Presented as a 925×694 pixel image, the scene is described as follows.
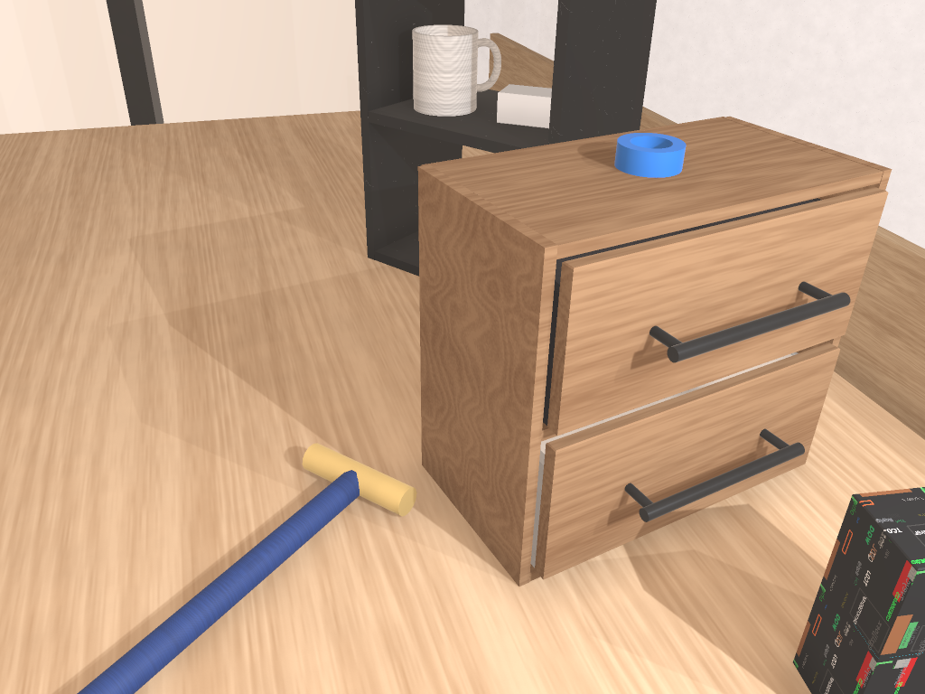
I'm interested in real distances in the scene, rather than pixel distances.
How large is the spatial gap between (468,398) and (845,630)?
0.30 meters

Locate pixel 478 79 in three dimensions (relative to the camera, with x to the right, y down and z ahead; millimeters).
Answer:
(86, -1454, 4323)

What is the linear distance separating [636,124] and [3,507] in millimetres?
820

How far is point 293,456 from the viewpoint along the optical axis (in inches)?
29.86

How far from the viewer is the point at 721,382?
63.0cm

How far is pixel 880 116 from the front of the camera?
3108 millimetres

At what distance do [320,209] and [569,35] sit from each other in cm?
60.3

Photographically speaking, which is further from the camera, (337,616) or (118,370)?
(118,370)

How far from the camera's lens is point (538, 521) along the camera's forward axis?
604 millimetres

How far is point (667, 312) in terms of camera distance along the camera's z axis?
54.2cm

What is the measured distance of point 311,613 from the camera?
0.60m

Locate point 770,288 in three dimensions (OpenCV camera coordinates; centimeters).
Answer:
(22.8, -4.3, 58.8)

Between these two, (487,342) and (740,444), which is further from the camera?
(740,444)

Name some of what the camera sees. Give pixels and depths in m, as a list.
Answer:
- mug [449, 69]: 0.987 m

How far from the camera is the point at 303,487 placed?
0.72 meters

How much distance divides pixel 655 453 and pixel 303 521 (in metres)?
0.29

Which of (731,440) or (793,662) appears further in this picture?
(731,440)

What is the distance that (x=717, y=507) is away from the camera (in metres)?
0.71
